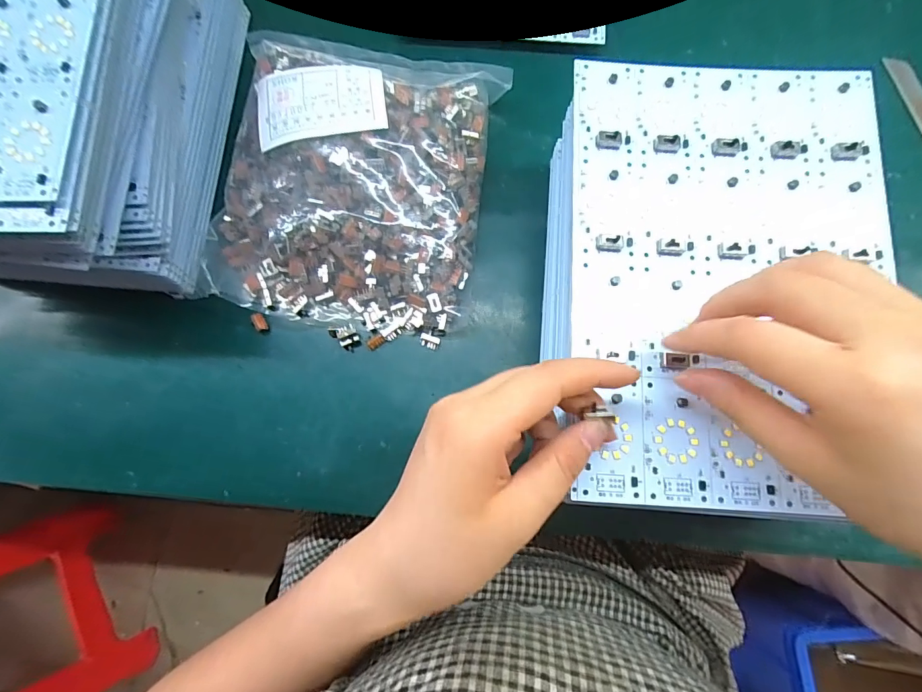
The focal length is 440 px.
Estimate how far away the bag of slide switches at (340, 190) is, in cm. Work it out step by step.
Endpoints: (407, 58), (346, 348)
True size ≈ 20.6 cm
Apparent size = √((407 - 346)² + (348 - 58)²) = 296 px
Distance = focal length · true size / apparent size = 440 · 20.6 / 296 = 30.6 cm
